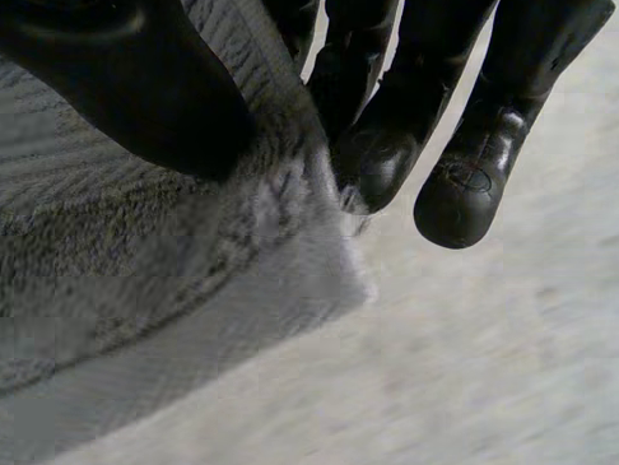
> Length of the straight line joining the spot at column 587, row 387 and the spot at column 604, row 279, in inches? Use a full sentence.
The segment joining the spot at column 587, row 387 and the spot at column 604, row 279 has a length of 5.3 in.
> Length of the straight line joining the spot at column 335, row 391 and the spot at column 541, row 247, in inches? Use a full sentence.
The segment joining the spot at column 335, row 391 and the spot at column 541, row 247 has a length of 11.9 in.
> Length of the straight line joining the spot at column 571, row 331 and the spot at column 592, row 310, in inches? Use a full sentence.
The segment joining the spot at column 571, row 331 and the spot at column 592, row 310 has a length of 1.6 in.
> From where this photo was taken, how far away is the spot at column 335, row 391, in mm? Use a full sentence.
The camera is separated from the spot at column 335, row 391 by 527 mm.
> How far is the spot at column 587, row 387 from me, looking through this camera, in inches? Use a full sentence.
Along the camera's viewing axis, the spot at column 587, row 387 is 23.7 in out.
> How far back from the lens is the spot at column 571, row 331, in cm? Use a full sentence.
The distance from the camera to the spot at column 571, row 331 is 60.5 cm.
